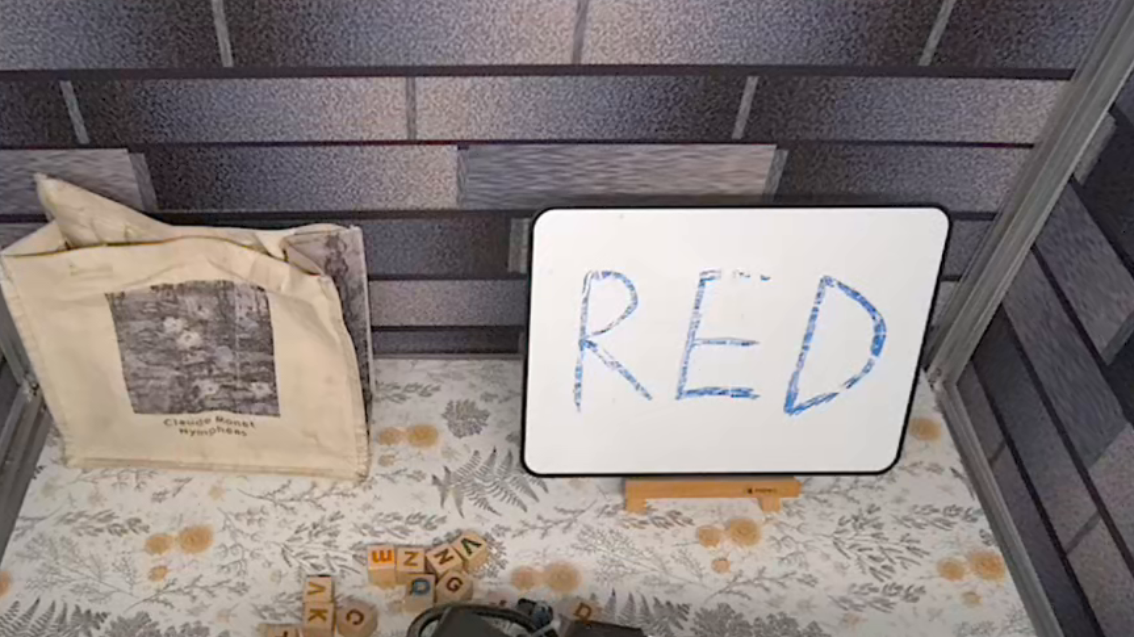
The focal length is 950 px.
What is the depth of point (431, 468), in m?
1.130
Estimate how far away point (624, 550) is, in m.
1.056
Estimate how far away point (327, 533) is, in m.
1.071
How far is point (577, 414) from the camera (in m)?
1.020
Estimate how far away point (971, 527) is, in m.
1.075
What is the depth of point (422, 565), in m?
1.012
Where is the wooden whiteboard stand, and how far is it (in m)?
(637, 493), 1.068 m
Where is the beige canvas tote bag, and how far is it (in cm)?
(146, 339), 100.8 cm
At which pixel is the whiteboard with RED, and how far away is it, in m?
(748, 338), 0.984 m
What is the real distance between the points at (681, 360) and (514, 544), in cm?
26.9
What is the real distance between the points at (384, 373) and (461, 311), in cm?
12.8
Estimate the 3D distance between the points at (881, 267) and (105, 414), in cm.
83.6
